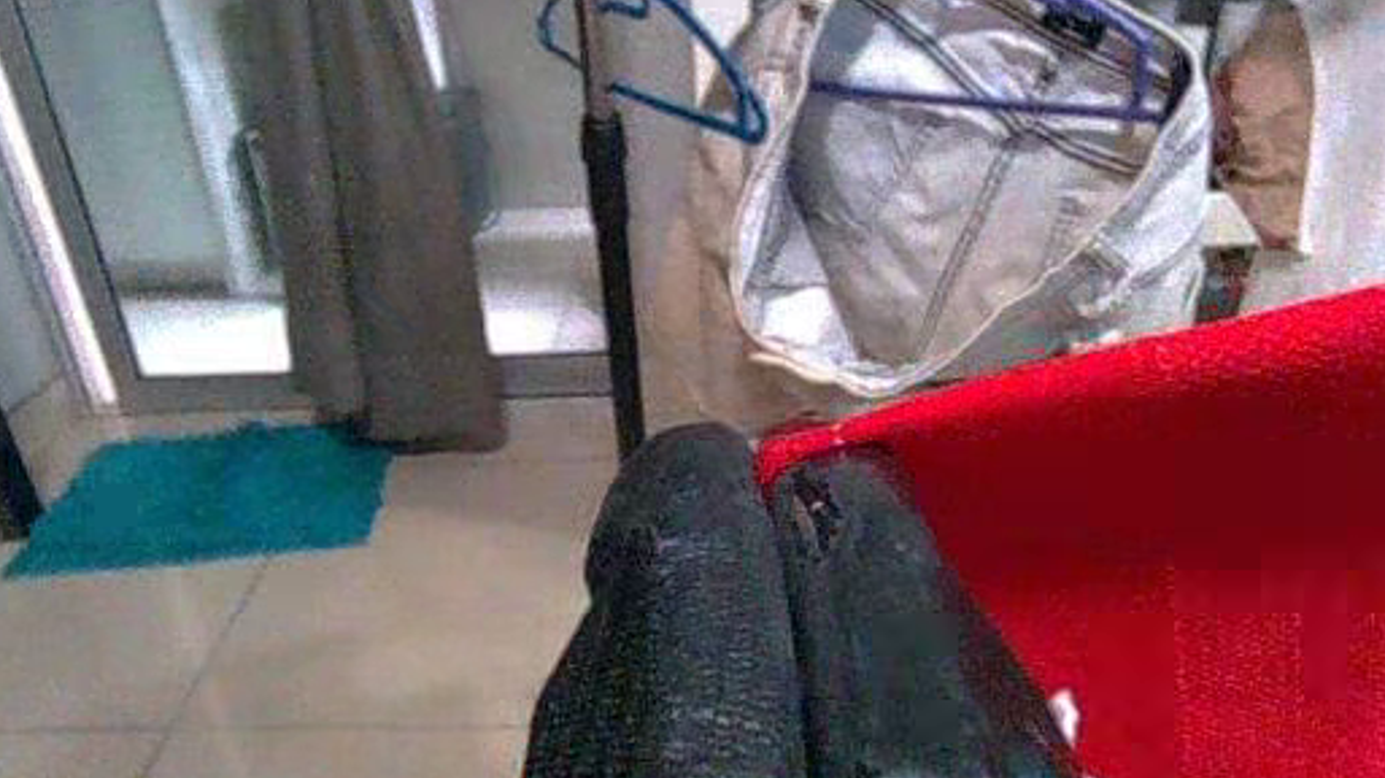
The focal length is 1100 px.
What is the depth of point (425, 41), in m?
1.272
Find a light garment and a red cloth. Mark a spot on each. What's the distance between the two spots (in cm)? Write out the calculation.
Light garment: pixel (867, 255), depth: about 76.2 cm
Red cloth: pixel (1259, 749), depth: about 10.7 cm
Difference in the image plane: about 15.9 cm
Depth difference = 76.2 - 10.7 = 65.5 cm
Straight-line distance = sqrt(difference in the image plane^2 + depth difference^2) = sqrt(15.9^2 + 65.5^2) = 67.4 cm
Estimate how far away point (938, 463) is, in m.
0.094
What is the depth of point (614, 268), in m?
0.713
